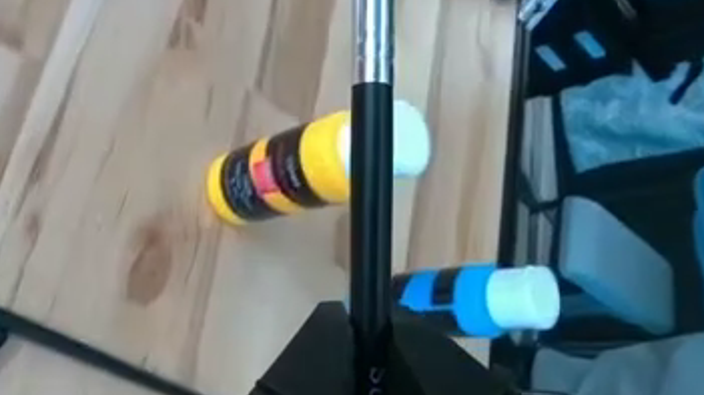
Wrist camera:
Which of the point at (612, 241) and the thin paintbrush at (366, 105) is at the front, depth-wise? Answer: thin paintbrush at (366, 105)
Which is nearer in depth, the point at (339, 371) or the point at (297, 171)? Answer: point at (339, 371)
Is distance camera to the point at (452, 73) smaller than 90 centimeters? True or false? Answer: True
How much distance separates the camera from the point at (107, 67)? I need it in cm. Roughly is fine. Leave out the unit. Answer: 26
